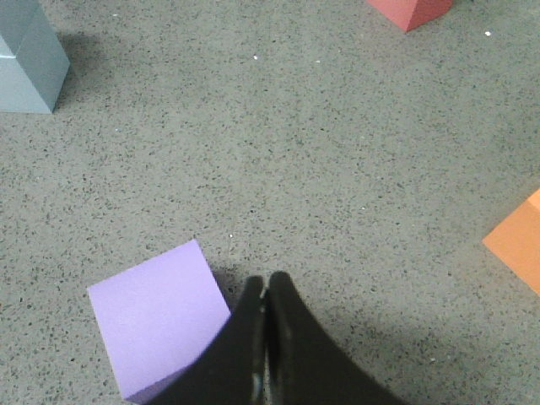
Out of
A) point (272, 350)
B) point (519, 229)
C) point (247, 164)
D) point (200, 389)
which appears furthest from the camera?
point (247, 164)

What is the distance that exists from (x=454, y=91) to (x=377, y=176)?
0.406ft

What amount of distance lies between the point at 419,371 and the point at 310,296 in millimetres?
79

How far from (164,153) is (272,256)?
0.403 ft

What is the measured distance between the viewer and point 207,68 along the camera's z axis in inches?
15.08

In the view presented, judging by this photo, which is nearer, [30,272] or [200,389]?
[200,389]

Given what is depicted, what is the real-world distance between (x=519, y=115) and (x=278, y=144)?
21.4 cm

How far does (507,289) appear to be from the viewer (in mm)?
286

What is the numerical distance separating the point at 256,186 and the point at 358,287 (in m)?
0.106

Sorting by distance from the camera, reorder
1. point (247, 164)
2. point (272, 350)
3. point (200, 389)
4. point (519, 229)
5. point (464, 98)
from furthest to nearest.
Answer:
point (464, 98), point (247, 164), point (519, 229), point (272, 350), point (200, 389)

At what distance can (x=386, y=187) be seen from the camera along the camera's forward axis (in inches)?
12.76

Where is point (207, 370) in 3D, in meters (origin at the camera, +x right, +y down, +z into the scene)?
(-0.010, 0.030, 0.071)

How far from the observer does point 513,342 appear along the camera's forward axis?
0.268m

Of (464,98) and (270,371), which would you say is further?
(464,98)

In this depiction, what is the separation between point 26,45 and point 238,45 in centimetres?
17.8

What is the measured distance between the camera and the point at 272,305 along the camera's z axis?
95 mm

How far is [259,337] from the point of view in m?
0.083

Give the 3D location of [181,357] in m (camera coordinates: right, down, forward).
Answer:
(-0.041, 0.079, 0.201)

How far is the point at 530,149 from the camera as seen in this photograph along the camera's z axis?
0.347 meters

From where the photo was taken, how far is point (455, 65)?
1.295 ft

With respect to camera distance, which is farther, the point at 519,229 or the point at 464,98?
the point at 464,98

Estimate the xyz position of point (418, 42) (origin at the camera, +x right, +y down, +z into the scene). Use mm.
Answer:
(147, -147, 409)

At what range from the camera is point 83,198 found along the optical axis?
311mm
